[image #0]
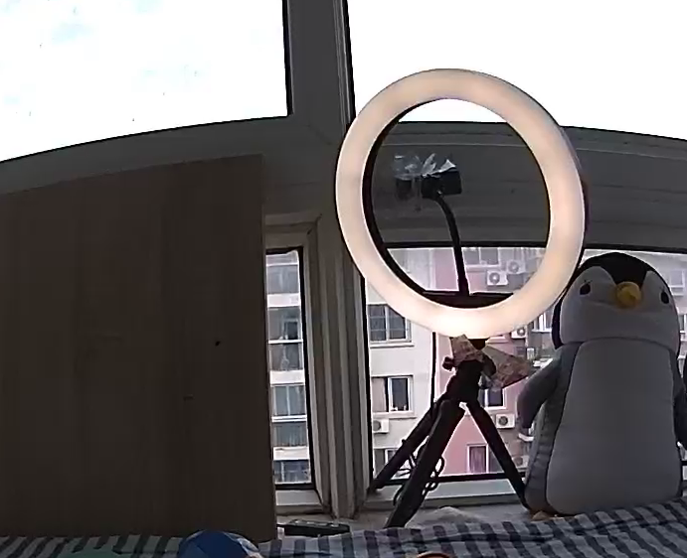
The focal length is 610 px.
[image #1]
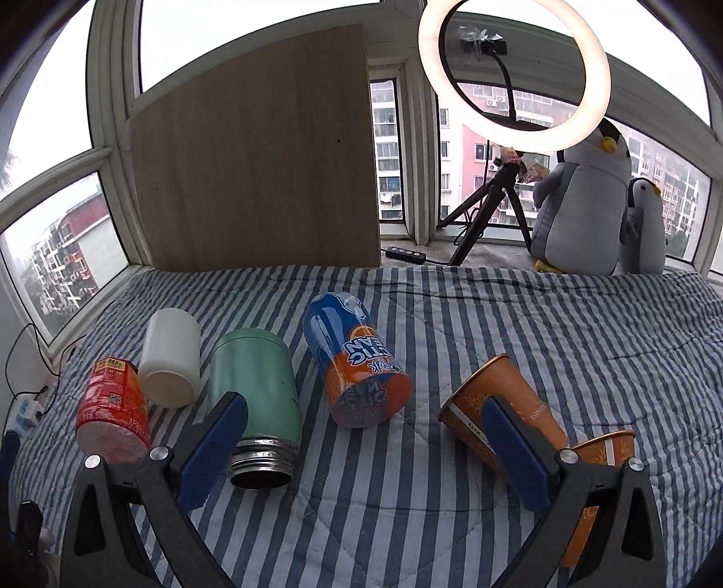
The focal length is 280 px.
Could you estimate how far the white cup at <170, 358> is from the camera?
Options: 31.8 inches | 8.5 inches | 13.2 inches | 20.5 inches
8.5 inches
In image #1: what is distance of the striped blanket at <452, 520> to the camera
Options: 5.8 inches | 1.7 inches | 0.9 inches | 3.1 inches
5.8 inches
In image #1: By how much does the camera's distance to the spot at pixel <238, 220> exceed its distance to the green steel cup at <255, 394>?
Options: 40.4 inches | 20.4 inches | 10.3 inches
10.3 inches
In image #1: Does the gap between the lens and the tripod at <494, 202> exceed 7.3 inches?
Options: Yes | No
Yes
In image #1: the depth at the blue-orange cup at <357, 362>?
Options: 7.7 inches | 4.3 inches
7.7 inches
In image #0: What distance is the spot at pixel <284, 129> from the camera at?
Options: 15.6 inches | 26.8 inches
26.8 inches
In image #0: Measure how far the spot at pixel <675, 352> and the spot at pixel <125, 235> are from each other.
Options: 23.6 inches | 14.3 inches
23.6 inches
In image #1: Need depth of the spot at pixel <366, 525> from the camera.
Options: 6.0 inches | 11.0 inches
6.0 inches
